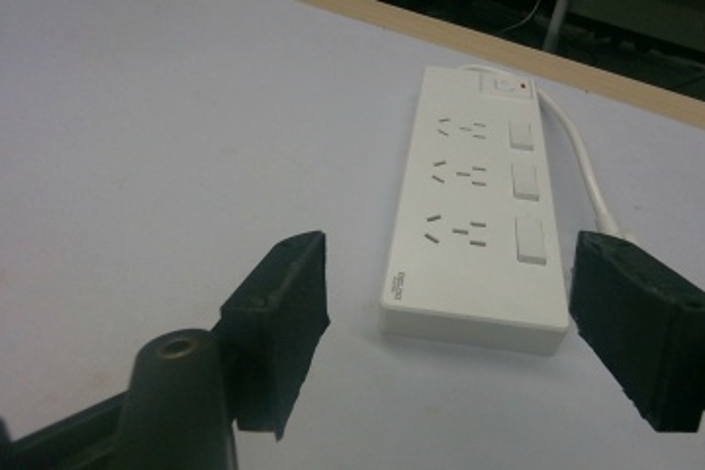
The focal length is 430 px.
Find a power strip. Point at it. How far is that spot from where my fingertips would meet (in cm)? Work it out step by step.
Where the fingertips would meet: at (444, 259), depth ≈ 11.2 cm
Power strip: at (480, 206), depth ≈ 23.2 cm
Ahead = object depth − fingertip depth = 23.2 − 11.2 = 12.0 cm
Right of the fingertips ≈ 2.9 cm
Down from the fingertips ≈ -2.2 cm
Distance = √(ahead² + right² + down²) = √(12.0² + 2.9² + (-2.2)²) = 12.5 cm
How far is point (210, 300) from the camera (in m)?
0.211
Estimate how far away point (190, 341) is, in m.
0.065
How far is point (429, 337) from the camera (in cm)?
20.3
